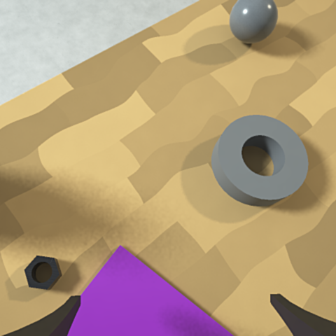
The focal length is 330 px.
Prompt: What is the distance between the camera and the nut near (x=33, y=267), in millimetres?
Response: approx. 201 millimetres

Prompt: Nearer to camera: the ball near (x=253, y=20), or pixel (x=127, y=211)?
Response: pixel (x=127, y=211)

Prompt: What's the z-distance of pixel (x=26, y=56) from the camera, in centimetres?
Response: approx. 130.2 centimetres

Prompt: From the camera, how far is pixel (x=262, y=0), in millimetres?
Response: approx. 263 millimetres

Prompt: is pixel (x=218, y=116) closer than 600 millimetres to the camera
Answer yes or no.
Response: yes

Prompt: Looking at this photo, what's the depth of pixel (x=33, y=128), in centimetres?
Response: approx. 24.3 centimetres

